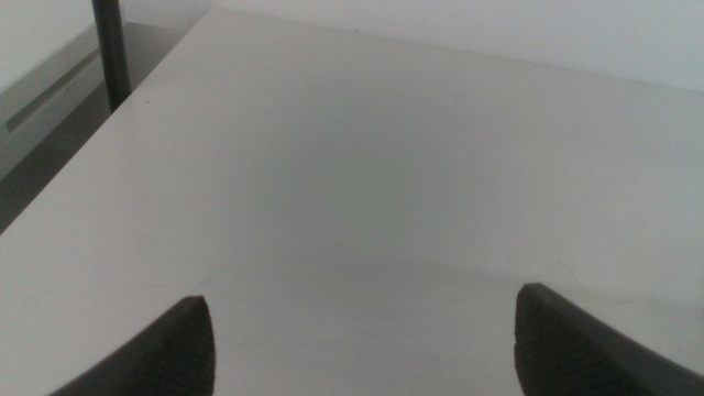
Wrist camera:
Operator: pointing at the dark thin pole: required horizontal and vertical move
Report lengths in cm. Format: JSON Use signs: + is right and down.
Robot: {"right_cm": -18.6, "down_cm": -6.6}
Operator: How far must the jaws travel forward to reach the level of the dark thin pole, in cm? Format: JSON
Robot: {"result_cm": 29.9}
